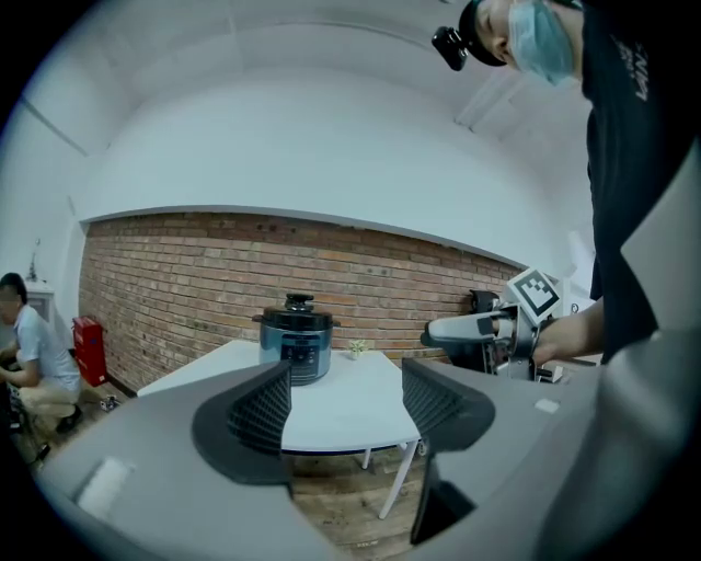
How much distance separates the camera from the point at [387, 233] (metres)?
0.969 m
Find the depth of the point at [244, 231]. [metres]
0.816 m
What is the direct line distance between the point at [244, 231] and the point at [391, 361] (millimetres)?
1121 mm
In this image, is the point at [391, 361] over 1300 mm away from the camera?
no
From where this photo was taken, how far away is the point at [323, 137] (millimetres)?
809 mm
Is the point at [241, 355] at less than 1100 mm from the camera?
yes
